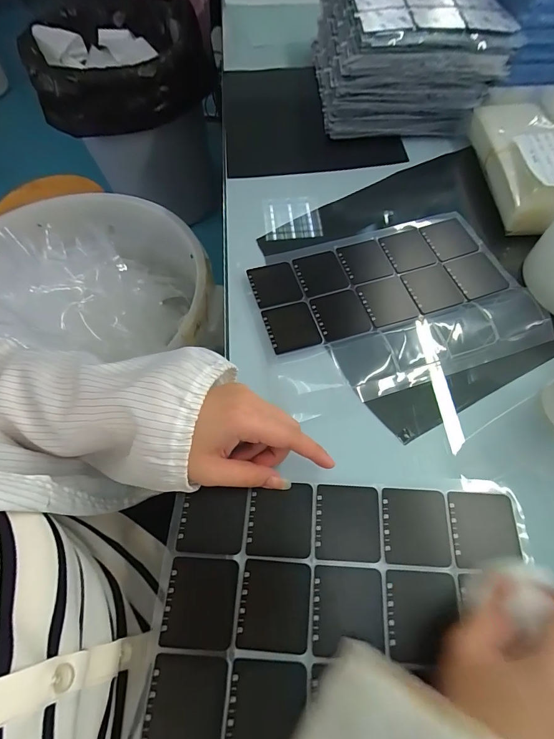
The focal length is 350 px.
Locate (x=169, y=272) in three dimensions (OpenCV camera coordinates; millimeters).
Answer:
(-248, -224, 863)

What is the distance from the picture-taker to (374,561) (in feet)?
0.84

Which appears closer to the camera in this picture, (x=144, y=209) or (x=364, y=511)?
(x=364, y=511)

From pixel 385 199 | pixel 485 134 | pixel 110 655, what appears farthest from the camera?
pixel 385 199

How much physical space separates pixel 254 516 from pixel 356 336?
192 millimetres

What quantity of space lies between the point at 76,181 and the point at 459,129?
939 millimetres

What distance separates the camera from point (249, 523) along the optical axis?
275 mm

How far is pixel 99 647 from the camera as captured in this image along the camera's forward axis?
25.6 centimetres

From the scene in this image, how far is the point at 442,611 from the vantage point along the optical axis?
236 millimetres

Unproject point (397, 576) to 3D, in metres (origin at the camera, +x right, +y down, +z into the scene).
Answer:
(0.089, 0.154, 0.249)

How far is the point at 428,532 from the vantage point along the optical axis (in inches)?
10.38

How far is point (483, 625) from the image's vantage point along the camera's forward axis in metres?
0.20

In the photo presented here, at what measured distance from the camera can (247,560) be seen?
0.26 meters

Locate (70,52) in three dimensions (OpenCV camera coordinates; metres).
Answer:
(-0.601, -0.923, 1.126)

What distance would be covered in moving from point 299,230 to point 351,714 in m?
0.54

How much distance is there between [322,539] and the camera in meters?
0.27

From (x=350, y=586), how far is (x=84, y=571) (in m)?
0.20

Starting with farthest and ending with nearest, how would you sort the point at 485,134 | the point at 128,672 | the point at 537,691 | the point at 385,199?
the point at 385,199 → the point at 485,134 → the point at 128,672 → the point at 537,691

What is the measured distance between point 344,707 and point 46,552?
209 millimetres

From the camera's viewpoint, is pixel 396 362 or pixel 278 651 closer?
pixel 278 651

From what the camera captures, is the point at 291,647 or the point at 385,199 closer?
the point at 291,647

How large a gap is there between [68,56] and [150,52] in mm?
237

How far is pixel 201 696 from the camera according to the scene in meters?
0.23
